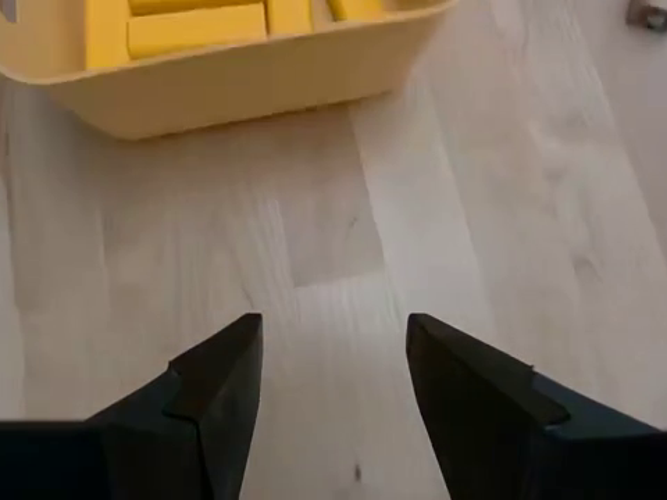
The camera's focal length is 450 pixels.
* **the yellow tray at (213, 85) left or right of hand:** left
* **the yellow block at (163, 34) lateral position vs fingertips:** left: 0.081 m
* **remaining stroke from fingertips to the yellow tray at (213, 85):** 0.106 m
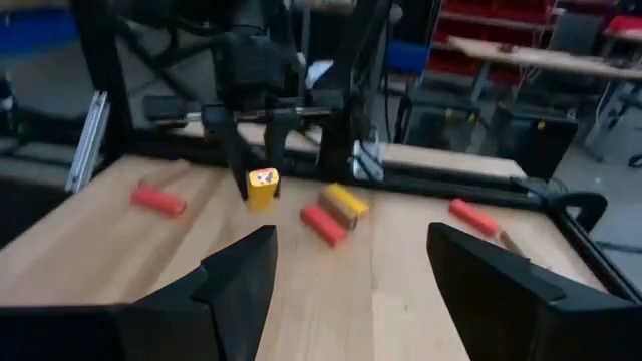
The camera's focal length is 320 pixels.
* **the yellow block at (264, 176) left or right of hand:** left
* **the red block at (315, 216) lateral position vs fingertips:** left: 0.021 m
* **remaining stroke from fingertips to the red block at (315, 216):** 0.303 m
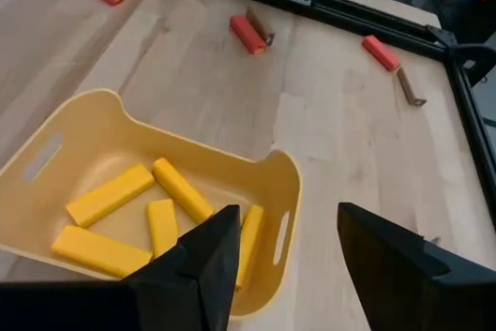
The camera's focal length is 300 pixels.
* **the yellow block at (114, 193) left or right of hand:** left
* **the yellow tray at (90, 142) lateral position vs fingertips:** left: 0.164 m
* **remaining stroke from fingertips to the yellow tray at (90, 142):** 0.167 m
